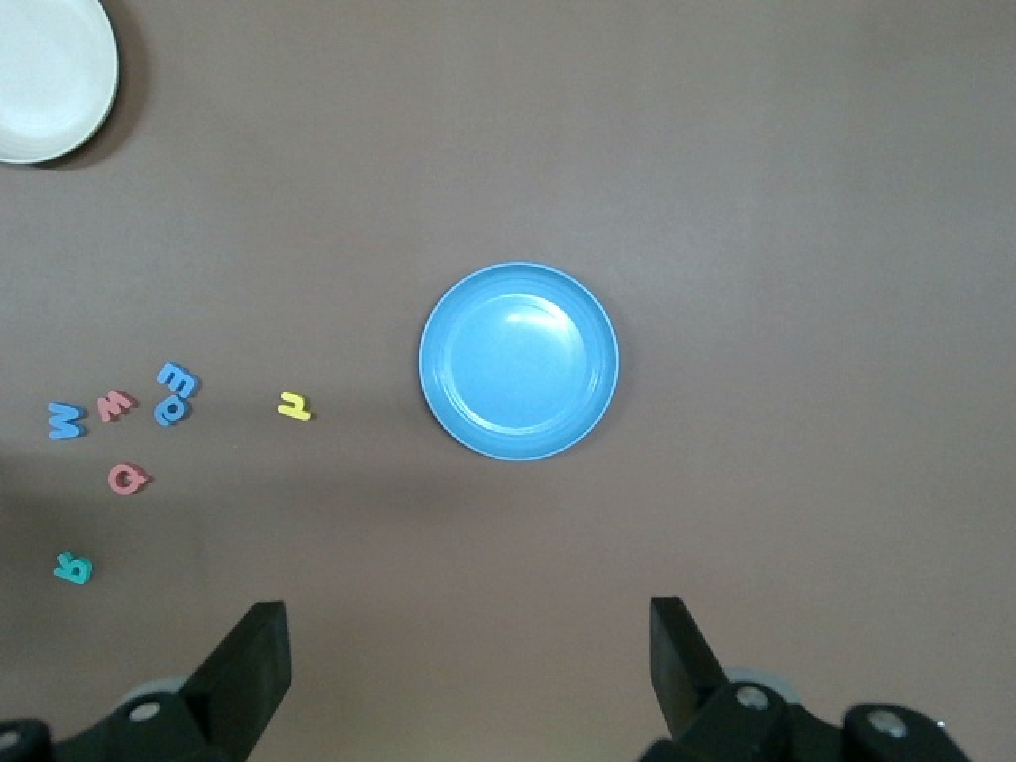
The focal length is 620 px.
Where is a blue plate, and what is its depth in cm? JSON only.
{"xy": [519, 357], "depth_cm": 62.9}
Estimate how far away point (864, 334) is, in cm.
63.0
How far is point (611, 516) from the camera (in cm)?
65.2
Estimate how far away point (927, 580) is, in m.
0.66
